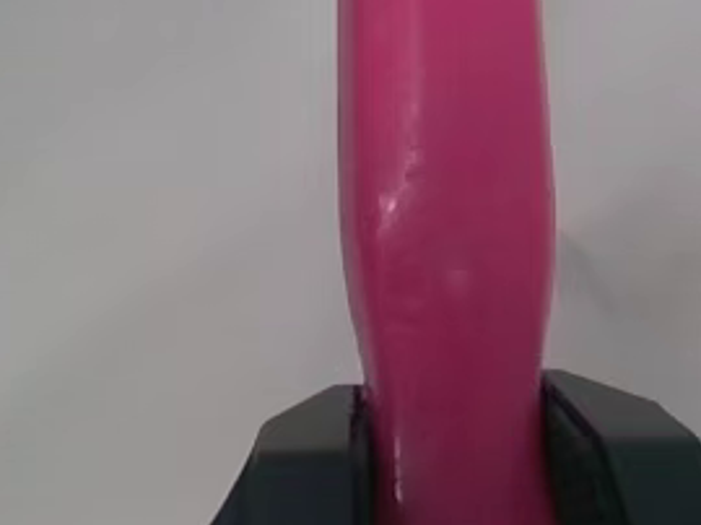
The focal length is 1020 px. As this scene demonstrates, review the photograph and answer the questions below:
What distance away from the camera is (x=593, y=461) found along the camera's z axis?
76mm

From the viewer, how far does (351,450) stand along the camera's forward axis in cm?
8.0

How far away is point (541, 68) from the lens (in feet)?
0.321

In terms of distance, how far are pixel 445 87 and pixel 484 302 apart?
2.0 cm

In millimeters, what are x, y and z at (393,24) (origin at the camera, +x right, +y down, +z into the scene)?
(4, -22, 95)

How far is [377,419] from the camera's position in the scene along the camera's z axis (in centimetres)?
8.8

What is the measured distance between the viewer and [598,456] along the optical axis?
0.076 meters

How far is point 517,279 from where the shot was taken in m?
0.089

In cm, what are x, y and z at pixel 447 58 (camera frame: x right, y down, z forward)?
(0.9, -1.9, 9.4)

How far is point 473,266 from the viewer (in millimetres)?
89

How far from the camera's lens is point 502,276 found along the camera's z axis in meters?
0.089

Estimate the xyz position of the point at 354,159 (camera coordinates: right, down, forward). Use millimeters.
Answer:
(0, -10, 95)

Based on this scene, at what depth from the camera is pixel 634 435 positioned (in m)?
0.078
